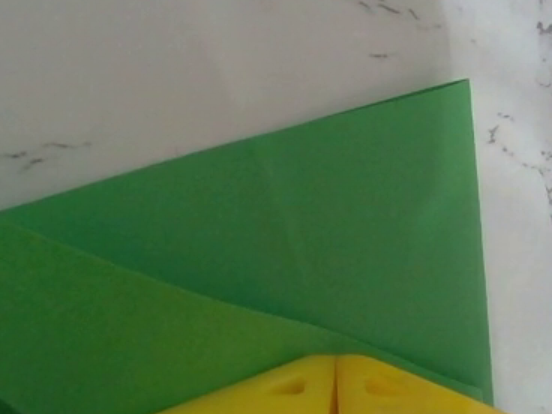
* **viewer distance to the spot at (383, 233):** 94mm
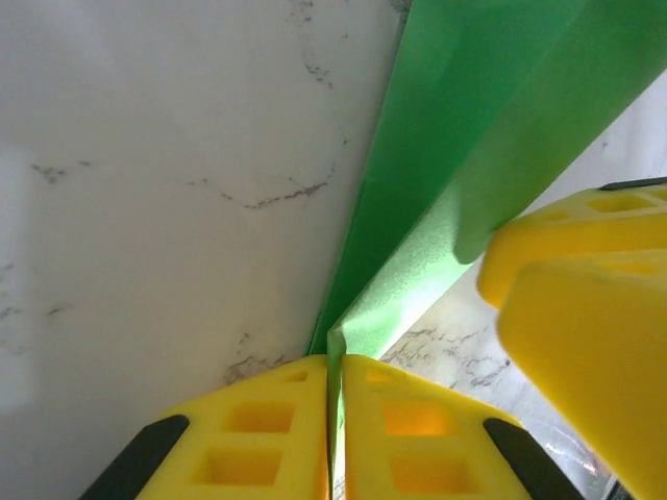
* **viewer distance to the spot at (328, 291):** 90mm
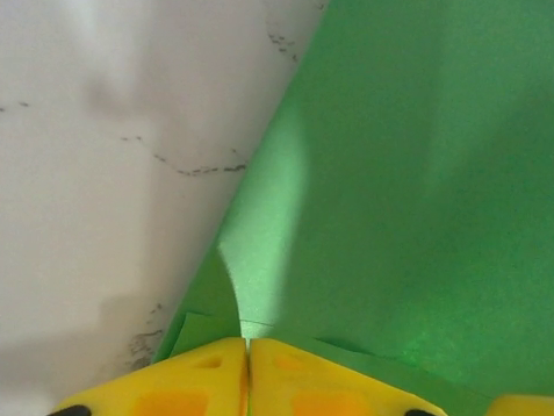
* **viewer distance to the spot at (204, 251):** 83mm
